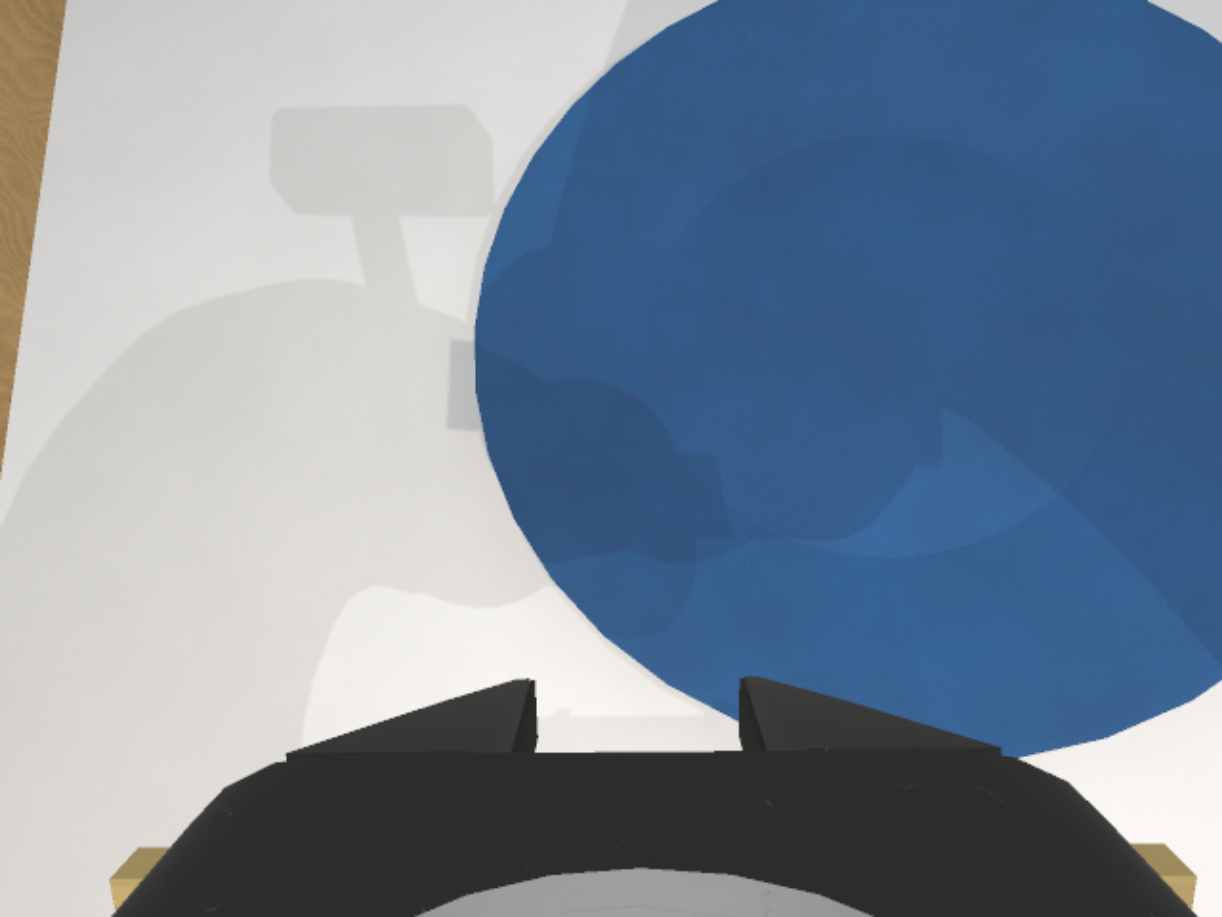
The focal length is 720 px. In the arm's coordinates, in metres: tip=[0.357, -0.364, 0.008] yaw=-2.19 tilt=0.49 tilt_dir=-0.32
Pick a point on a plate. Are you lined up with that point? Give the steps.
Plate: pixel (881, 360)
Where the gripper would land: (681, 684)
Offset right in the image ≈ 0.066 m
Offset up in the image ≈ 0.096 m
Image right, in the arm's axes = (cos(yaw), sin(yaw)) = (cos(-2.19), sin(-2.19)) = (-0.580, -0.814)
Image up, in the arm's axes = (-sin(yaw), cos(yaw)) = (0.814, -0.580)
Move = offset right × image right + offset up × image up = 0.066 × (-0.580, -0.814) + 0.096 × (0.814, -0.580) = (0.040, -0.109) m
Goal = tip + move = (0.357, -0.364) + (0.040, -0.109) = (0.397, -0.473) m
Length of the move = √(0.040² + (-0.109)²) = 0.116 m
Lined up (within 0.02 m)? 0.116 ≥ 0.02, so no
